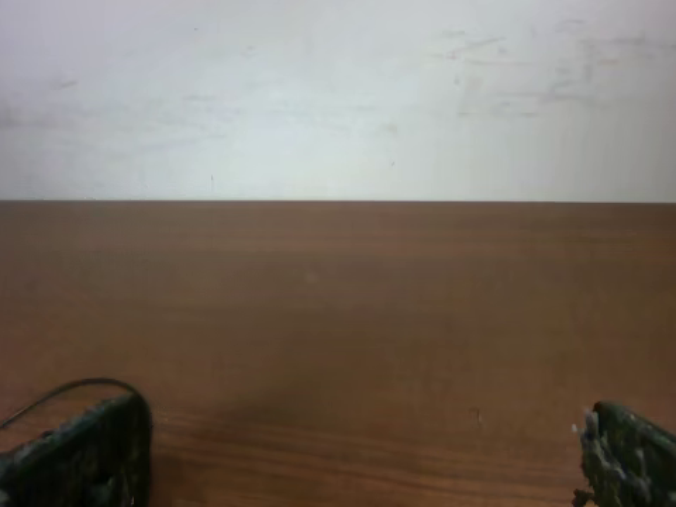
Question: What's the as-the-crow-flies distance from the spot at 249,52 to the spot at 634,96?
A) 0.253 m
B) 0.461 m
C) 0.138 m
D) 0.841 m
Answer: B

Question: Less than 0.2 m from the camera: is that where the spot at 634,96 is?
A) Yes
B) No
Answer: B

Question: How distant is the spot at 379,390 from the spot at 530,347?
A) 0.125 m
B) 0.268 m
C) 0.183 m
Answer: A

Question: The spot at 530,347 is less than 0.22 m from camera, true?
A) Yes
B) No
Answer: B

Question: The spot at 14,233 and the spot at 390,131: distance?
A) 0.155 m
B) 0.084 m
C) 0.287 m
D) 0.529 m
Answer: D

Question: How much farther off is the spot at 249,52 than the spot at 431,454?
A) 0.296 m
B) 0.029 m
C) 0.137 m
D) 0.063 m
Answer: A

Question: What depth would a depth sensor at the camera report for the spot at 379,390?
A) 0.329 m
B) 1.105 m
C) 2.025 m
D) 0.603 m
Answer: A

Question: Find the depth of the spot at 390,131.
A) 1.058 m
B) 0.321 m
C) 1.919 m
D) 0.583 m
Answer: D

